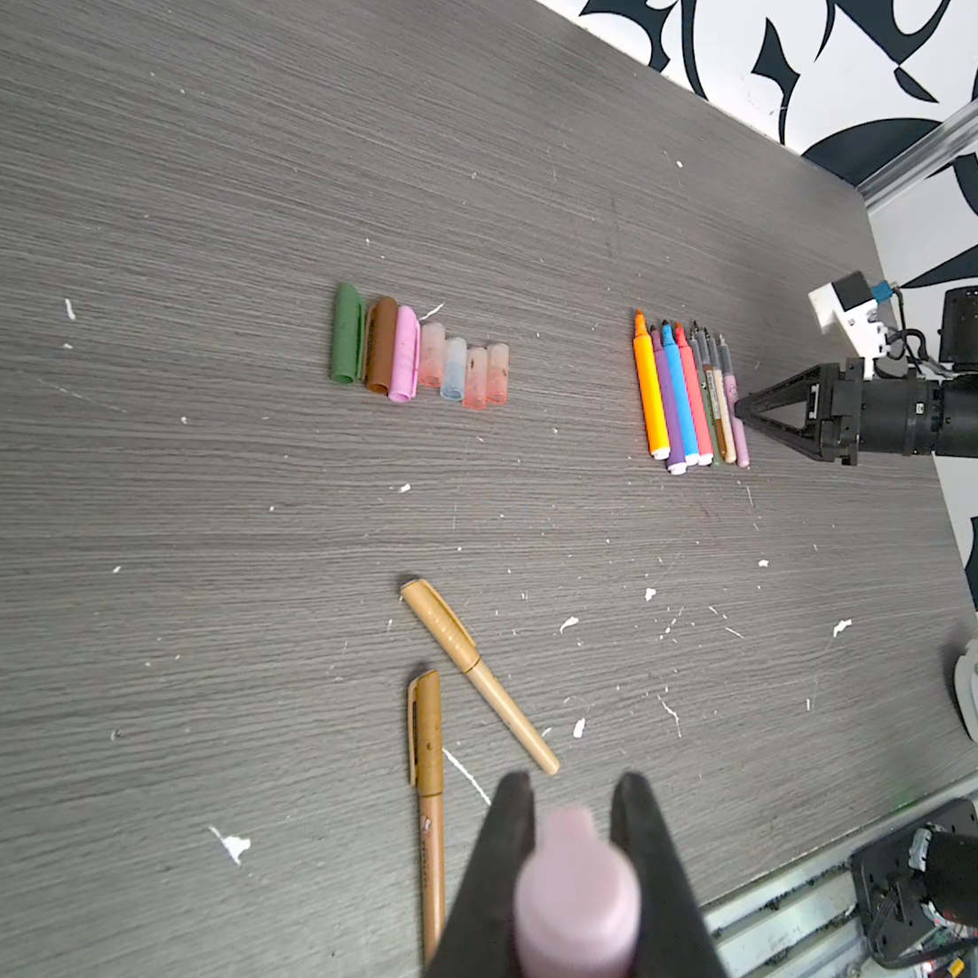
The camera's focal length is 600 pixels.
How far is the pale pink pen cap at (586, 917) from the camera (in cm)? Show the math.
Actual size: about 1.3 cm
Edges: (515, 917), (639, 917)
Size in pixels = 639 - 515 = 124 px
Depth = focal length * actual size / size in pixels = 600 * 1.3 / 124 = 6.3 cm
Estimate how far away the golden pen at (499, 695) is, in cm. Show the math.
Actual size: about 13.7 cm
Edges: (409, 582), (558, 768)
Size in pixels = sqrt((558 - 409)^2 + (768 - 582)^2) = 238 px
Depth = focal length * actual size / size in pixels = 600 * 13.7 / 238 = 34.5 cm
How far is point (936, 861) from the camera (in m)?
0.495
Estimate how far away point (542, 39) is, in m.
0.547
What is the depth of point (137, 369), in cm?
29.6
